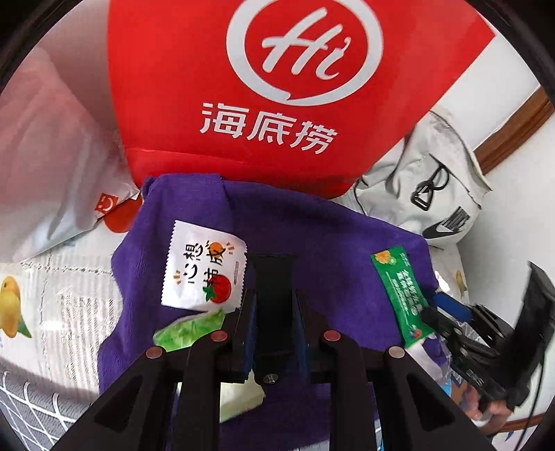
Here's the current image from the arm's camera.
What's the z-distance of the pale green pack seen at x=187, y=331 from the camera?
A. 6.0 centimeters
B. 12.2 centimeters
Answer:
B
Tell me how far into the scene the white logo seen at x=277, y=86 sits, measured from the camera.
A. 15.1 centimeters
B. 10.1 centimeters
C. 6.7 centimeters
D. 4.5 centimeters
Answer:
B
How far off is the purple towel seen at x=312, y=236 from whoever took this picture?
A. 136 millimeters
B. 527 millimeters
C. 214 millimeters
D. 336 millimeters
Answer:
C
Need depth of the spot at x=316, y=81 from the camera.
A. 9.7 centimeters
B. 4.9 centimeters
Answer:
A
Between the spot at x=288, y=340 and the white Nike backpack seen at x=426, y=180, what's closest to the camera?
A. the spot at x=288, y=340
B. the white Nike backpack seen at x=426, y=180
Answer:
A
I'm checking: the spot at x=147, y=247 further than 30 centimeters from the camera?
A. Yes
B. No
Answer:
B
